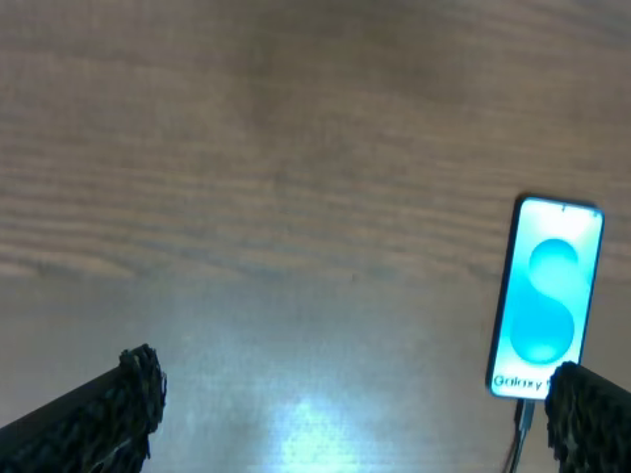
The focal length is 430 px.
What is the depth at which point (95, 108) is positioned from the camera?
0.297 meters

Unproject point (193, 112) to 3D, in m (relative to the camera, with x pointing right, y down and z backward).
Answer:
(-0.083, -0.085, -0.302)

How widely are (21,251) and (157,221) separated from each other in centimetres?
8.7

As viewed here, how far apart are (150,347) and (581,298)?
32.8cm

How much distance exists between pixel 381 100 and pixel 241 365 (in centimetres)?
21.9

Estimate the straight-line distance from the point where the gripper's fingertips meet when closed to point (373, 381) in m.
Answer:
0.242

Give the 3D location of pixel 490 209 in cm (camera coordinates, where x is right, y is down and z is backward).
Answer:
(13.7, -2.1, -32.2)

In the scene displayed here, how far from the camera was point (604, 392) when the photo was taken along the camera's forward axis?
7.4cm

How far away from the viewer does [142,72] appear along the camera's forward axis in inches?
11.76

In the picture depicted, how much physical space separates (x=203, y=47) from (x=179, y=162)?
80 millimetres

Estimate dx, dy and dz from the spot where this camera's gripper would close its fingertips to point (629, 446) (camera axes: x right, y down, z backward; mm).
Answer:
(45, 2, 28)

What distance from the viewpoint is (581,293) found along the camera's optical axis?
321 millimetres

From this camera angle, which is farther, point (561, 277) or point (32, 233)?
point (561, 277)

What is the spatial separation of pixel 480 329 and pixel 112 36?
13.28 inches

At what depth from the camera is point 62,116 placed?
296mm

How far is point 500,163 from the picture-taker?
321 mm

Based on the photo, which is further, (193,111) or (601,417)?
(193,111)

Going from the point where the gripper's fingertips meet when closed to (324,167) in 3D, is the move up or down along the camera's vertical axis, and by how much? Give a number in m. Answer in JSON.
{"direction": "up", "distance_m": 0.084}

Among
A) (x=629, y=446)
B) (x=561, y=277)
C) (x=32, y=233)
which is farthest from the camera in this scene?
(x=561, y=277)

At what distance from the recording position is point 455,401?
1.074ft

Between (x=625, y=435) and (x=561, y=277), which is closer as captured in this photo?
(x=625, y=435)

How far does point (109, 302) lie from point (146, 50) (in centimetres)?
17.3

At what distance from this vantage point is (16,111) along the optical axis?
11.58 inches

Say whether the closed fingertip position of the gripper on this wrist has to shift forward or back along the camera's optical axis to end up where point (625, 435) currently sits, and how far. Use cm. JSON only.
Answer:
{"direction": "back", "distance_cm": 2.7}

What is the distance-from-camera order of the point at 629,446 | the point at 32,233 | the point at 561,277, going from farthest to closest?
the point at 561,277 → the point at 32,233 → the point at 629,446

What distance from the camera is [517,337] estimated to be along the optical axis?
1.050ft

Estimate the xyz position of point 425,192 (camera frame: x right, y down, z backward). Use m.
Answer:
(0.083, -0.033, -0.318)
